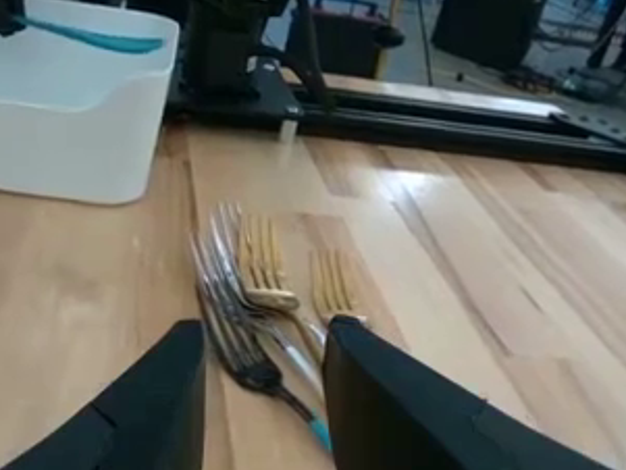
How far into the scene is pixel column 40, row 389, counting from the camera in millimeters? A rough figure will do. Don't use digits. two hundred forty-five millimetres
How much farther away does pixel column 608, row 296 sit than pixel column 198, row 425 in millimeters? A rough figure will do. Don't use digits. three hundred thirty-seven millimetres
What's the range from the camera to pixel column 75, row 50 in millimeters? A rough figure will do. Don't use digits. four hundred fifty millimetres
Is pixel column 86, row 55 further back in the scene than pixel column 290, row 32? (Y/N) N
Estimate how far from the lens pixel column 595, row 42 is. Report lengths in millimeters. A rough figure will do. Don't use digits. four thousand one hundred sixty-seven millimetres
